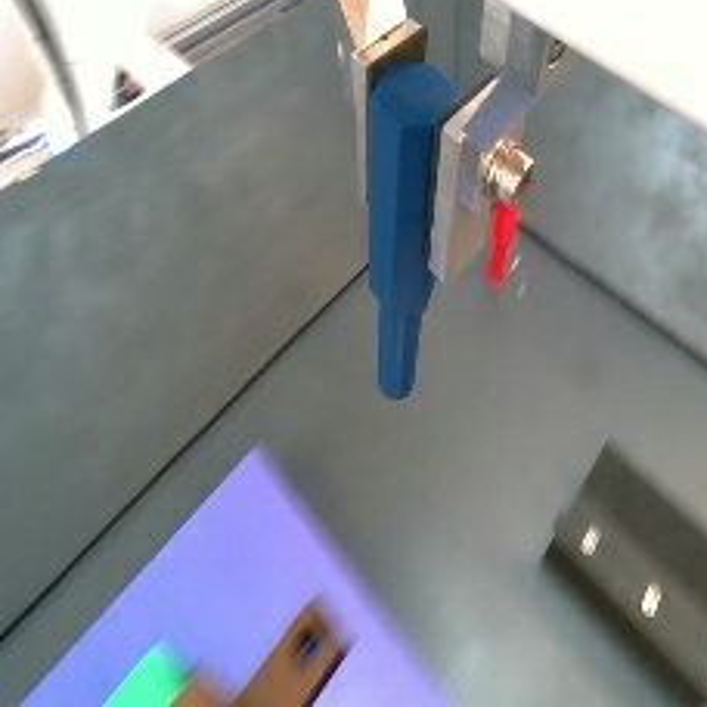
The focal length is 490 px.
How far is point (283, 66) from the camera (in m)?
0.481
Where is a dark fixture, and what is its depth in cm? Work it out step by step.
Location: (652, 569)
Edges: (612, 622), (698, 525)
Span in the image = √((698 − 612)² + (622 − 525)²) = 130 px
Real span ≈ 9.0 cm
Distance from the camera = focal length × real span ÷ span in the image = 490 × 9.0 ÷ 130 = 33.9 cm
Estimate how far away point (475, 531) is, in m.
0.398
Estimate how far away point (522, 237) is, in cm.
56.2
